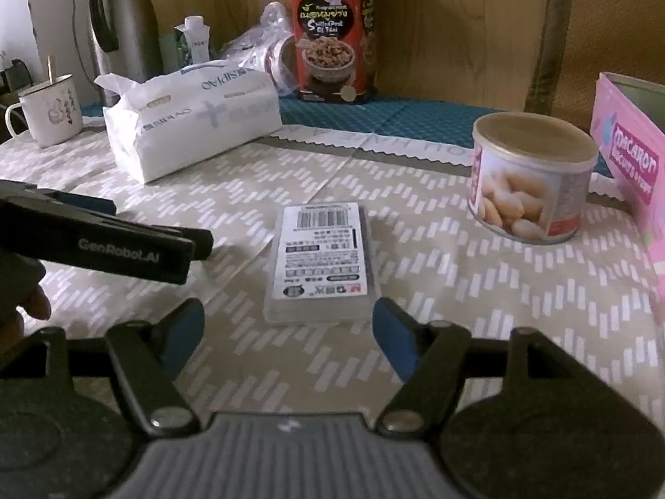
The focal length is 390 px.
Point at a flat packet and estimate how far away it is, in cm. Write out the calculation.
Pixel: (323, 258)
Opposite edges: (269, 265), (370, 261)
Size in the image = sqrt((370 - 269)**2 + (265 - 261)**2) = 101 px
Actual size ~ 5.0 cm
Distance from the camera = focal length * actual size / size in the image = 390 * 5.0 / 101 = 19.3 cm
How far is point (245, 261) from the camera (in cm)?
20.8
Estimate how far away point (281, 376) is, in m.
0.146
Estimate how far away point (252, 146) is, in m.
0.347
